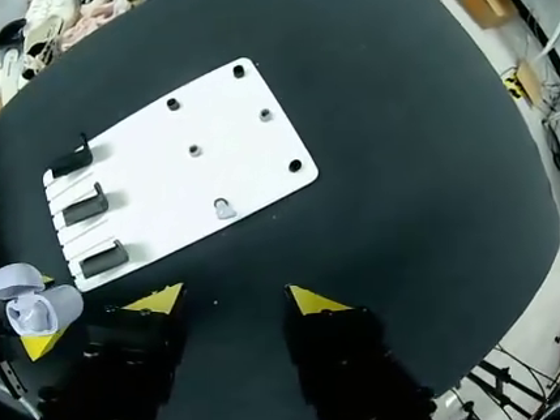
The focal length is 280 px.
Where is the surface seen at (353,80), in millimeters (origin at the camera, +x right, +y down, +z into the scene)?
(90, -148, 289)

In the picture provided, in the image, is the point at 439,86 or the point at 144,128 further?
the point at 439,86

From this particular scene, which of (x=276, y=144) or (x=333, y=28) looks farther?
(x=333, y=28)

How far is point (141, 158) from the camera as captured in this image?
0.261m

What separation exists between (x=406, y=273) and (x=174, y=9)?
0.445 m

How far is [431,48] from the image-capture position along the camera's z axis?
0.303 m

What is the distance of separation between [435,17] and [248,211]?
16.55 inches

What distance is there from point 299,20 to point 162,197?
277 mm

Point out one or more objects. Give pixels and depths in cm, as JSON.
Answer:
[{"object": "loose earbud", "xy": [222, 208], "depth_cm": 23.5}, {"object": "white board", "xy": [205, 136], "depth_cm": 26.7}]

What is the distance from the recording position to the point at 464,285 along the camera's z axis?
0.284 m

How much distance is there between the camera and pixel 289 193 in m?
0.276

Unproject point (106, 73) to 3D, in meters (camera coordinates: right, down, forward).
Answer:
(-0.221, -0.176, 0.273)

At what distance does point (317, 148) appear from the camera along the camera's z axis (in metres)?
0.281

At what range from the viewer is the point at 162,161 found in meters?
0.263

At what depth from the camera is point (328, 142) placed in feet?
0.924

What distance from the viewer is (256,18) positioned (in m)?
0.289

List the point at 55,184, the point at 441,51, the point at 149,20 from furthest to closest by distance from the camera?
the point at 441,51
the point at 149,20
the point at 55,184

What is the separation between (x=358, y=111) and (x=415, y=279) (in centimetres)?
19.9
